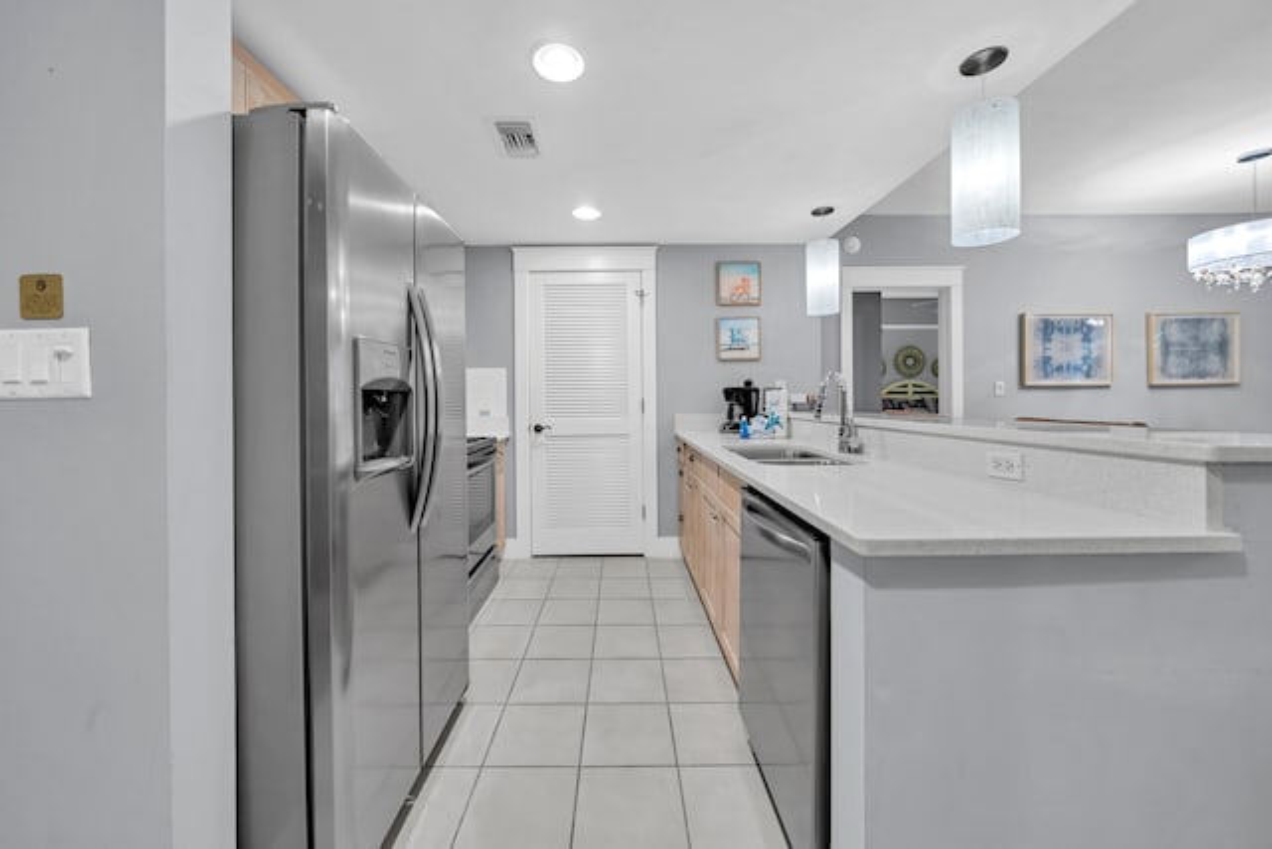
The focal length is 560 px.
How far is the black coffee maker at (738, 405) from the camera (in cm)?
413.7
